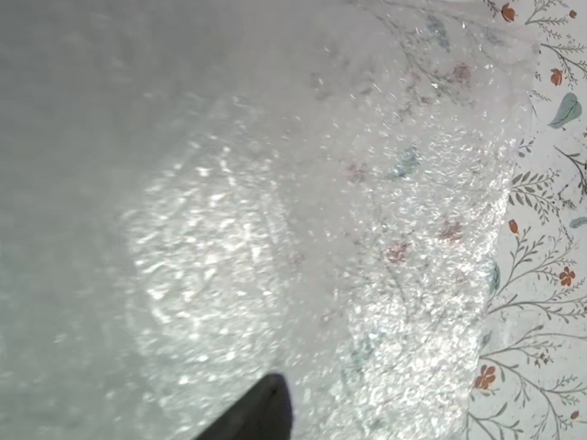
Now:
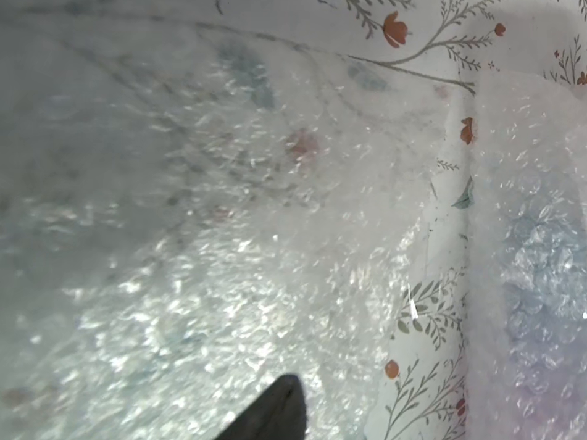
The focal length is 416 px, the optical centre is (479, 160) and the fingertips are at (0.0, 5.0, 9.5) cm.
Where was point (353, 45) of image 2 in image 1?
[486, 20]
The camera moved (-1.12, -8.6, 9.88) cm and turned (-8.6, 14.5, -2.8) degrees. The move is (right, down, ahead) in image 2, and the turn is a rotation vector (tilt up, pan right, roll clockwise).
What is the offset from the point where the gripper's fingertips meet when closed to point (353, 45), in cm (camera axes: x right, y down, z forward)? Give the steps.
Same point in image 1: (486, 20)
Lens distortion: small, but non-square pixels can throw off triangulation
Depth ≈ 14.4 cm
Right of the camera ≈ -4.3 cm
Down from the camera ≈ -3.8 cm
From the fingertips = (right, down, depth) - fingertips = (-4.3, -3.8, 14.4) - (0.0, 5.0, 9.5) = (-4.3, -8.8, 4.9) cm
If I closed now, would that point be between the fingertips? no
